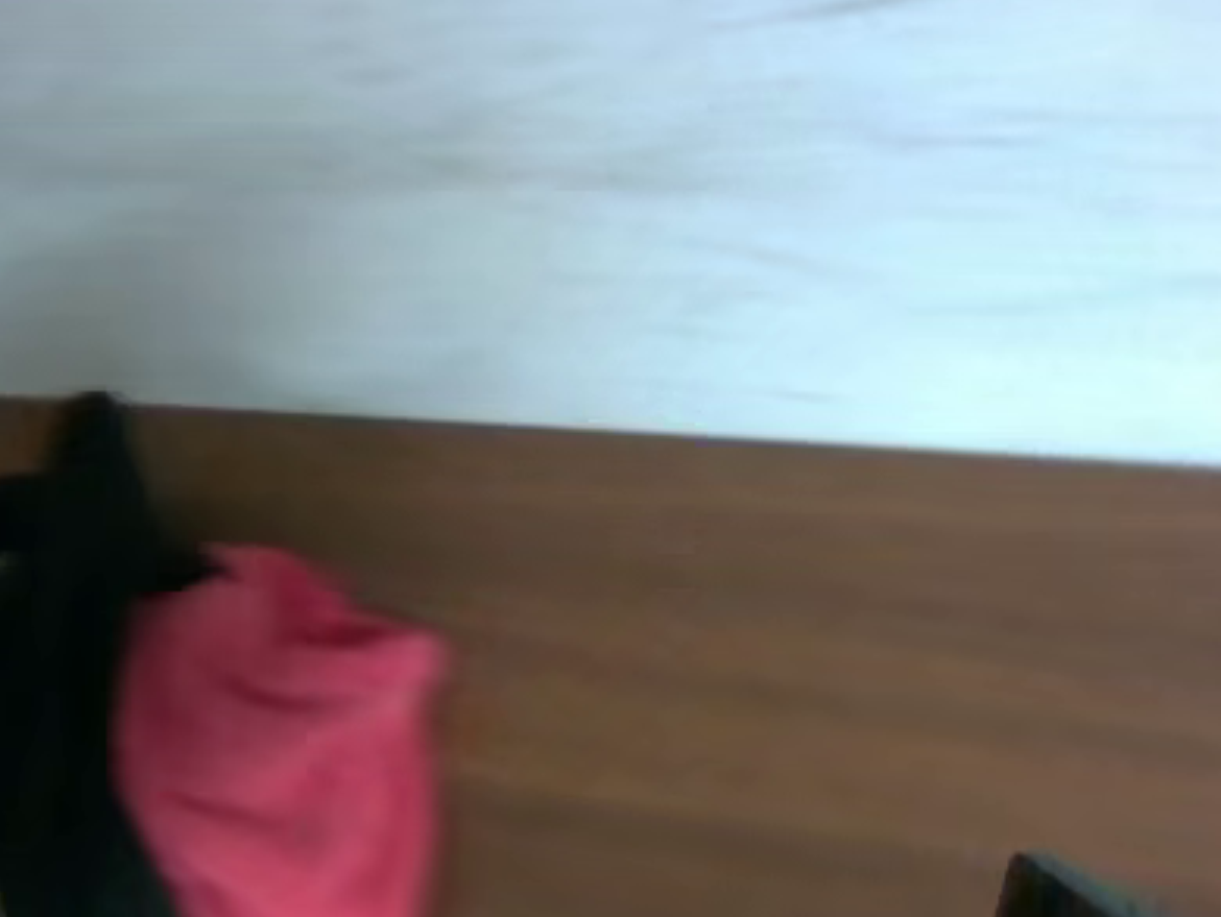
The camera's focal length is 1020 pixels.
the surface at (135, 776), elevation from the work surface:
57 mm
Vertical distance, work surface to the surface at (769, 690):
0 mm
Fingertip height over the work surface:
216 mm
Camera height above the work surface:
312 mm
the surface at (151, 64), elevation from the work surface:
160 mm
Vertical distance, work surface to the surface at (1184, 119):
136 mm
